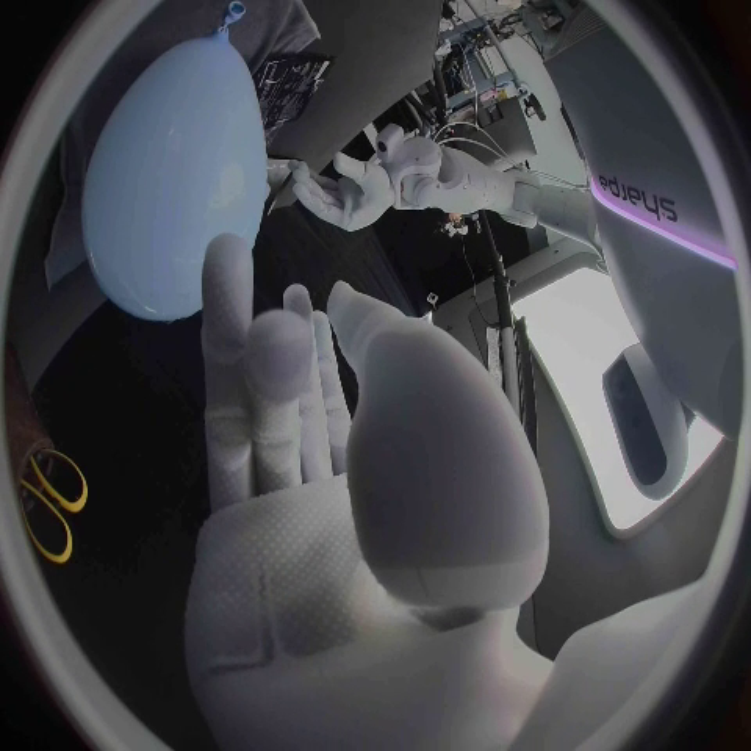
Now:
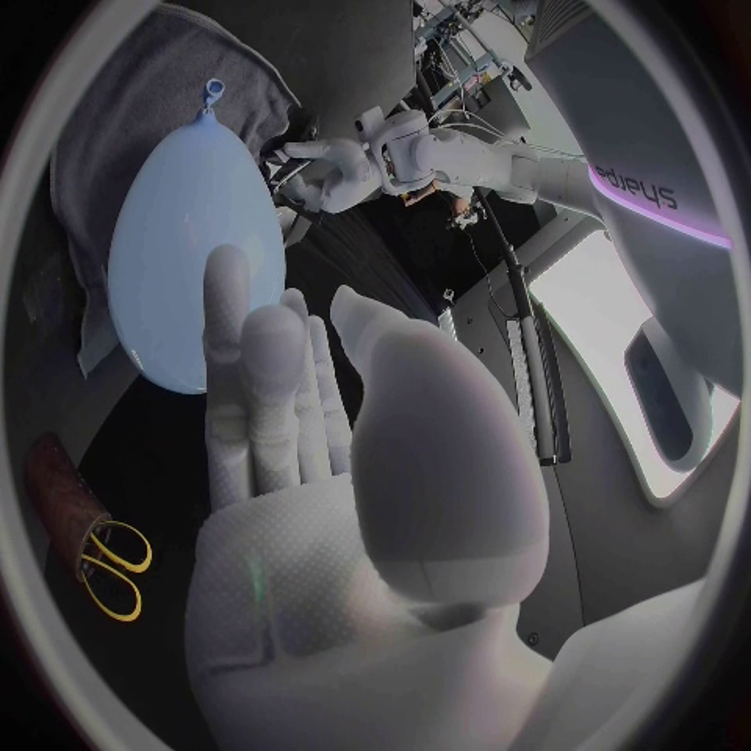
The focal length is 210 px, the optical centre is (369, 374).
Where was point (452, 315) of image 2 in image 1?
[433, 319]
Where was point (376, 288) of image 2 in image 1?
[361, 276]
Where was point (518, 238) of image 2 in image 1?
[508, 258]
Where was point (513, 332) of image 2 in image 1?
[492, 339]
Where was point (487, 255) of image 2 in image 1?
[475, 268]
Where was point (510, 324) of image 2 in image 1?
[490, 332]
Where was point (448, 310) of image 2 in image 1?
[429, 314]
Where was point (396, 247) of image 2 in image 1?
[387, 241]
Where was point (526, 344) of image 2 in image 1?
[503, 354]
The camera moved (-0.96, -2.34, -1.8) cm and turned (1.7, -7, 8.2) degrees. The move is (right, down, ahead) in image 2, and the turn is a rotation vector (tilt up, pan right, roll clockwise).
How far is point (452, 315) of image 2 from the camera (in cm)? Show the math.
Match in image 1: (433, 319)
Lens distortion: too large to triangulate
Depth by eye: about 269.2 cm
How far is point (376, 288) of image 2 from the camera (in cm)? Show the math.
Match in image 1: (361, 276)
Lens distortion: too large to triangulate
Depth by eye: about 180.9 cm
